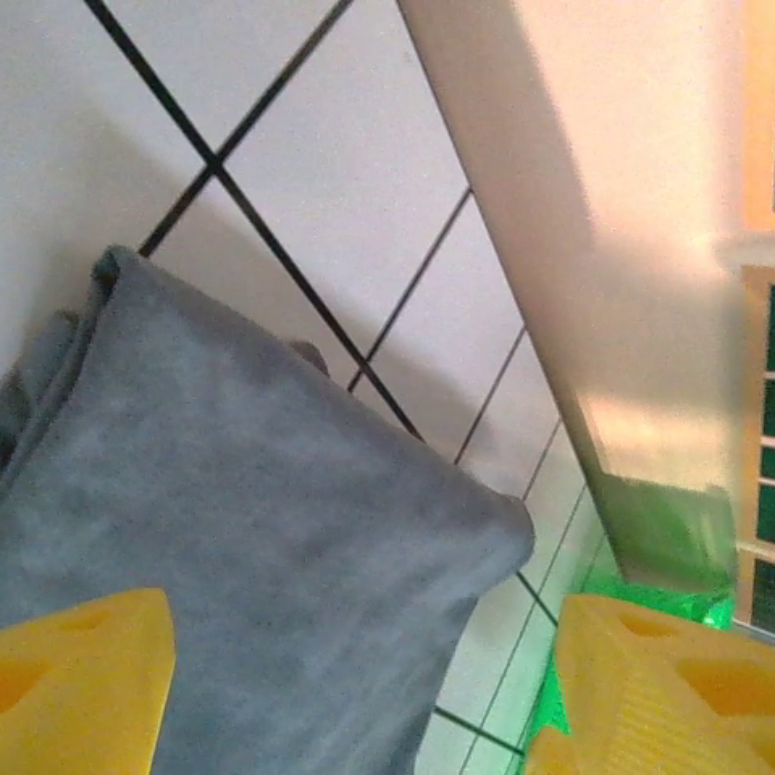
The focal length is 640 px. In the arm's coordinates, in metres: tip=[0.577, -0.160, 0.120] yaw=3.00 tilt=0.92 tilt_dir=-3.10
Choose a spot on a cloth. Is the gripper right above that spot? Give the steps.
Cloth: at (159, 444)
Where the gripper would land: (63, 470)
Gap right in the picture ≈ 0.021 m
Gap up in the picture ≈ 0.001 m
Picture right, in the arm's axes = (cos(yaw), sin(yaw)) = (cos(3.00), sin(3.00)) = (-0.990, 0.141)
Picture up, in the arm's axes = (-sin(yaw), cos(yaw)) = (-0.141, -0.990)
Move = gap right · picture right + gap up · picture up = 0.021 · (-0.990, 0.141) + 0.001 · (-0.141, -0.990) = (-0.021, 0.002) m
Goal = tip + move = (0.577, -0.160) + (-0.021, 0.002) = (0.556, -0.158) m
Length of the move = √((-0.021)² + 0.002²) = 0.021 m
Lined up (within 0.02 m)? 0.021 ≥ 0.02, so no
